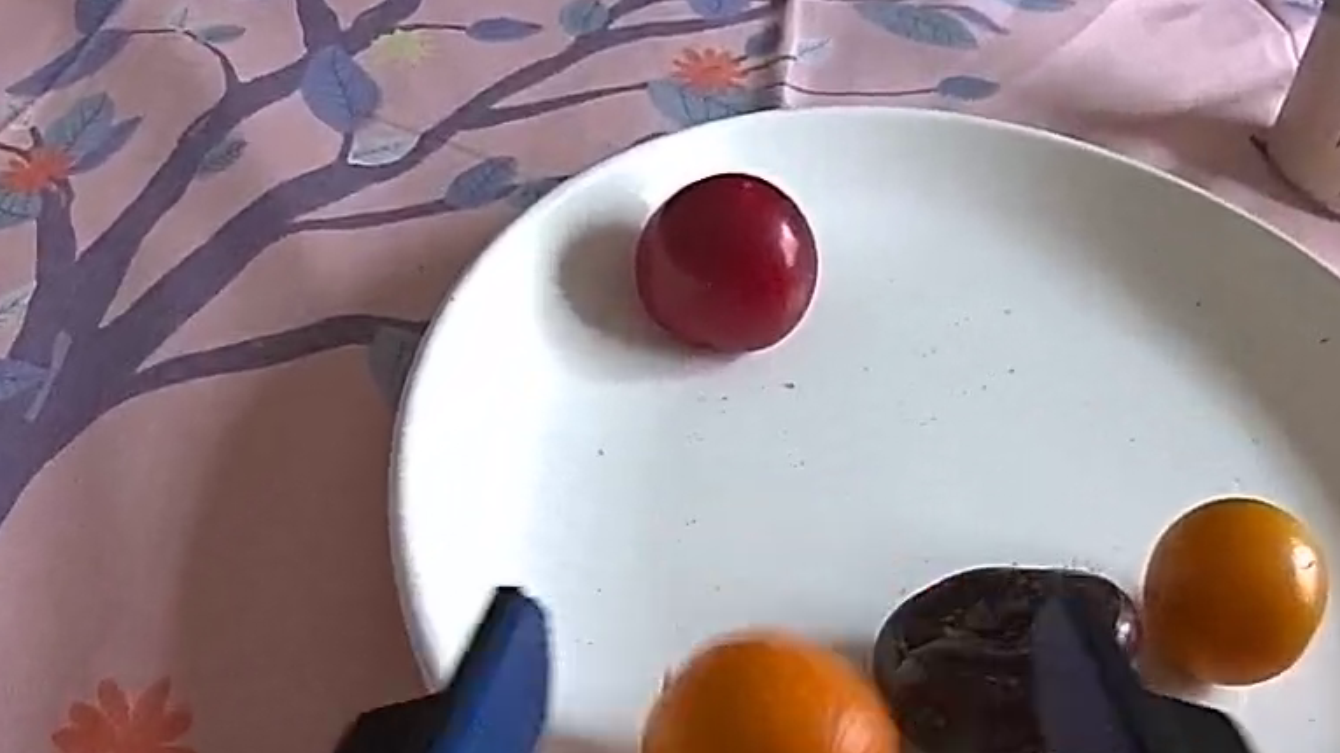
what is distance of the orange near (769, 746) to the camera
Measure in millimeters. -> 140 mm
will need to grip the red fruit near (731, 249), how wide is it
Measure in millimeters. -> 40 mm
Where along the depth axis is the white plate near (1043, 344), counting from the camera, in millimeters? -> 275 mm
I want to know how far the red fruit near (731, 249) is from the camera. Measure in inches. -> 9.1 in
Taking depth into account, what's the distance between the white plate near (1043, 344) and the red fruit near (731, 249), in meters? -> 0.092 m
